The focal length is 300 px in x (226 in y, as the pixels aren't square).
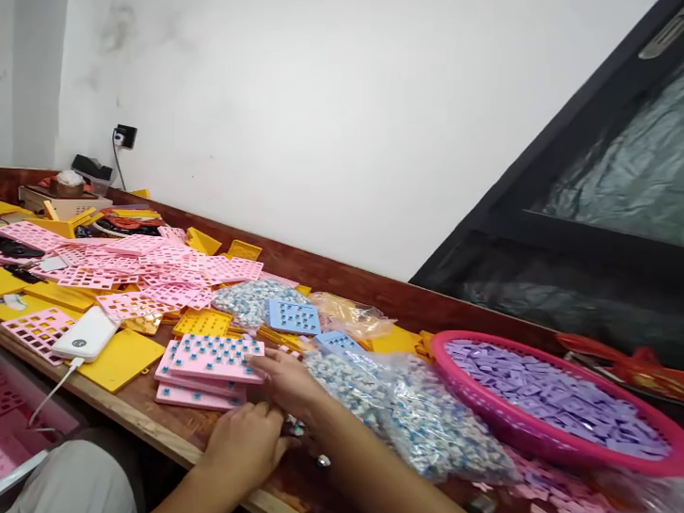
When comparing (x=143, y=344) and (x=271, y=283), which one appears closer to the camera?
(x=143, y=344)

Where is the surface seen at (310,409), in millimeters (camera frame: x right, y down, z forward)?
(-33, 241, 360)

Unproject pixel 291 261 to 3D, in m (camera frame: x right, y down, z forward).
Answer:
(-0.146, 0.020, 0.942)

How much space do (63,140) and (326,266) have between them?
1096mm

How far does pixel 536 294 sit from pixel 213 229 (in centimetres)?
97.0

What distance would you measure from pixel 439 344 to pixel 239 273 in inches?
18.89

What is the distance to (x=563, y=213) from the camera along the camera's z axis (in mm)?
1102

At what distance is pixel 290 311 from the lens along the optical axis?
0.710 metres

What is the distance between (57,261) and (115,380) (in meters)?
0.413

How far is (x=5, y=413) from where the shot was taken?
1.139 feet

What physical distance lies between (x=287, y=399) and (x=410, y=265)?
2.509ft

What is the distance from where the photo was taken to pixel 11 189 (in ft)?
2.220

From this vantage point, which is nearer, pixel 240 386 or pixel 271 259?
pixel 240 386

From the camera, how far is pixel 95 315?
409mm

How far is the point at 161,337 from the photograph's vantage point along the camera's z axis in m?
0.498

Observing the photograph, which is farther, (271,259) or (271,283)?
(271,259)

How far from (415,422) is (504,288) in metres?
0.732

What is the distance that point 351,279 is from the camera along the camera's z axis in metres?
0.974

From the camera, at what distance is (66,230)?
56.9 centimetres

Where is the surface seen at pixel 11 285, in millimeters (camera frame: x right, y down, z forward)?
(-605, 69, 379)

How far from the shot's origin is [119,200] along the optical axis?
35.72 inches
